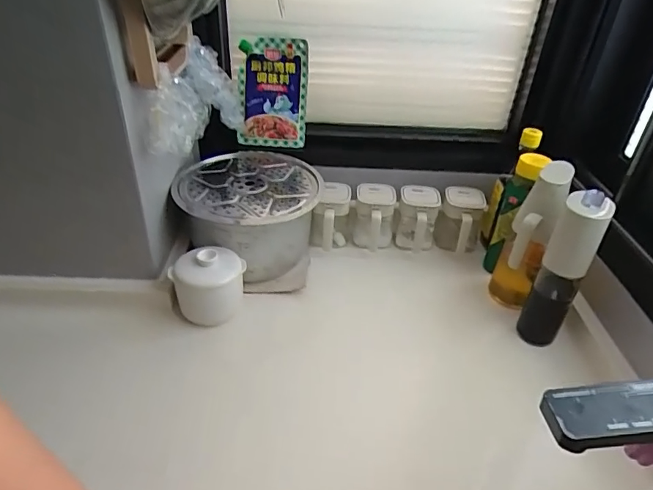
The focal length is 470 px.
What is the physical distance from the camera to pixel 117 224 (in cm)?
71.7

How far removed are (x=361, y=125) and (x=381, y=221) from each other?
0.233 m

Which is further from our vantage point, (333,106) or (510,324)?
(333,106)

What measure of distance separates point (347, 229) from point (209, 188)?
0.928 ft

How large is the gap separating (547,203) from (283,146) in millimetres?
492

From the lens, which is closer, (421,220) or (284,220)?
(284,220)

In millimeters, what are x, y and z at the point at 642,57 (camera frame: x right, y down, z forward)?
(524, -311, 782)

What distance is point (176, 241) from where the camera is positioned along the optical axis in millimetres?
824

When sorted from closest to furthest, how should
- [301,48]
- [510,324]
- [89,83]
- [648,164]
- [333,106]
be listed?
1. [89,83]
2. [648,164]
3. [510,324]
4. [301,48]
5. [333,106]

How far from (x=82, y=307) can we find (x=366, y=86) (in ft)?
2.077

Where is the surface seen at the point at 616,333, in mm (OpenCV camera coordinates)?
(442, 134, 717)

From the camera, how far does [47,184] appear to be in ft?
2.315

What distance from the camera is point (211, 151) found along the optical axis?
2.981 feet

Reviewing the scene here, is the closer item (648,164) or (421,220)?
(648,164)

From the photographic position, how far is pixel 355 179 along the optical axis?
937mm

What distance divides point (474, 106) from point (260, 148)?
1.427 feet

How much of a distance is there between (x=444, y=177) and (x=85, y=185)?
641mm

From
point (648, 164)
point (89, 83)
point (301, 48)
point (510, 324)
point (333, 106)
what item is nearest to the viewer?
point (89, 83)

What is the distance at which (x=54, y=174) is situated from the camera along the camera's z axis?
2.279ft

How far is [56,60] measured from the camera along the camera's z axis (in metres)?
0.589

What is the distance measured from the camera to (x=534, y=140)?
831 millimetres

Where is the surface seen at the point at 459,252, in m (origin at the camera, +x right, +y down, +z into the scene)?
(0.261, 0.015, 0.922)

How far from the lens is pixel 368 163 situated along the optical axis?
942 mm
